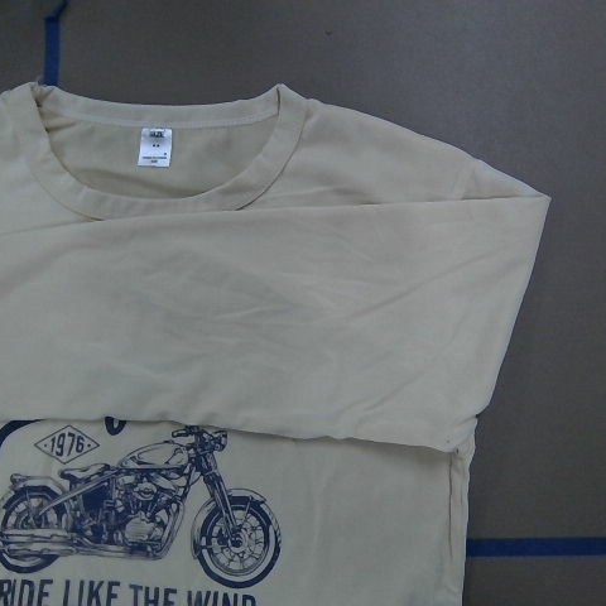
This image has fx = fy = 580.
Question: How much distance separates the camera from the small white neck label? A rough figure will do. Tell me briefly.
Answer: Somewhere near 378 millimeters.

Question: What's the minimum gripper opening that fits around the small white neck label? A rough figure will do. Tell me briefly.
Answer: That'd be about 20 millimeters.

